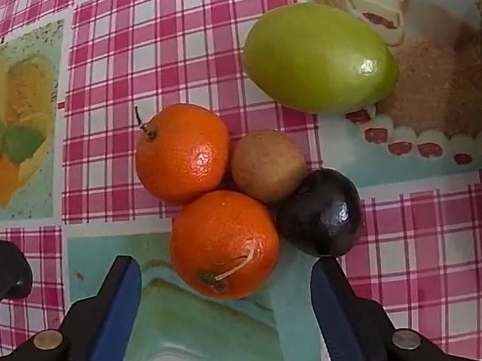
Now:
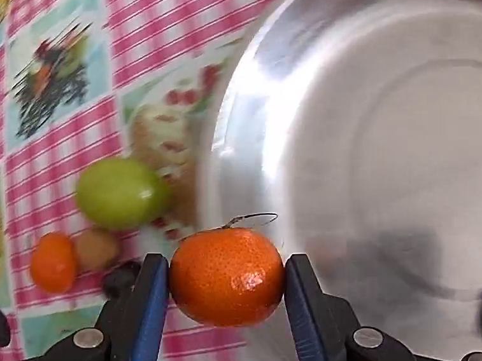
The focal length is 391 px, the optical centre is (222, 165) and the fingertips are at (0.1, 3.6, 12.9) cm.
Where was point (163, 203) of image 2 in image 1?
[390, 84]
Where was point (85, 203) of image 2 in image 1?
[267, 62]
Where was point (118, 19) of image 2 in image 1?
out of view
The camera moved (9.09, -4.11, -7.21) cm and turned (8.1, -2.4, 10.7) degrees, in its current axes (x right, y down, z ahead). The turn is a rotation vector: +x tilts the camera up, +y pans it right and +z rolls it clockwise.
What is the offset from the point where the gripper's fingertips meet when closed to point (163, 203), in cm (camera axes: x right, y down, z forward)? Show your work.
Match in image 1: (390, 84)
Lens distortion: large, but it has little effect on this depth
Corrected for the turn = (390, 84) rotated by (-8.1, 2.4, -10.7) degrees = (392, 108)
Shift in x = 392 - 163 = 229 px
Pixels from centre = 392 - 222 = 170 px
Depth = (focal length · move right - pixels from centre · move ahead) / shift = (391 · 9.09 - 170 · (-7.21)) / 229 = (3554.19 - (-1225.7)) / 229 = 4779.89 / 229 = 20.9 cm
Right of the camera = (x - centre x) · depth / focal length = (163 - 222) · 20.9 / 391 = -3.2 cm
Down from the camera = (y - centre y) · depth / focal length = (203 - 165) · 20.9 / 391 = 2.0 cm
Offset = (right, down, depth) - fingertips = (-3.2, 2.0, 20.9) - (0.1, 3.6, 12.9) = (-3.3, -1.6, 8.0) cm
Is that point where the fingertips would close? no
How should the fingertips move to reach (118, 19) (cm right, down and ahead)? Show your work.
Match in image 1: out of view, so can't triangulate
Estimated depth ≈ 27.2 cm
Right of the camera ≈ -7.8 cm
Down from the camera ≈ -11.0 cm
Offset = (right, down, depth) - fingertips = (-7.8, -11.0, 27.2) - (0.1, 3.6, 12.9) = (-7.9, -14.6, 14.3) cm
Is that point where the fingertips would close? no
